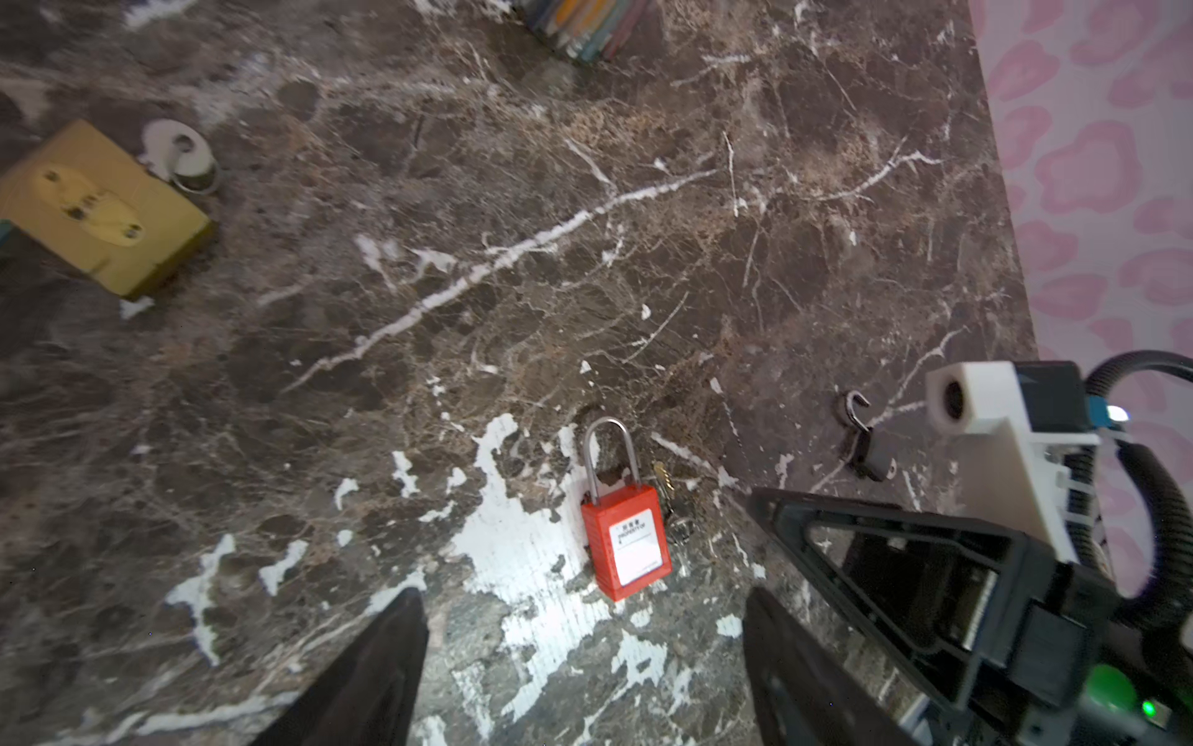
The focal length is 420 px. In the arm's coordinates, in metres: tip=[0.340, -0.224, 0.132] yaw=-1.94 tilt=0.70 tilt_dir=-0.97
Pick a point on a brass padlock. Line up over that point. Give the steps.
Brass padlock: at (103, 213)
Where the gripper would land: (467, 507)
Gap right in the image ~ -0.130 m
Gap up in the image ~ 0.108 m
Image right, in the arm's axes = (cos(yaw), sin(yaw)) = (cos(-1.94), sin(-1.94)) = (-0.361, -0.933)
Image up, in the arm's axes = (-sin(yaw), cos(yaw)) = (0.933, -0.361)
Move = gap right * image right + gap up * image up = -0.130 * (-0.361, -0.933) + 0.108 * (0.933, -0.361) = (0.148, 0.082) m
Target = tip + move = (0.340, -0.224) + (0.148, 0.082) = (0.488, -0.142) m
Length of the move = sqrt(0.148**2 + 0.082**2) = 0.169 m
Lined up before the move (within 0.02 m)? 0.169 >= 0.02, so no
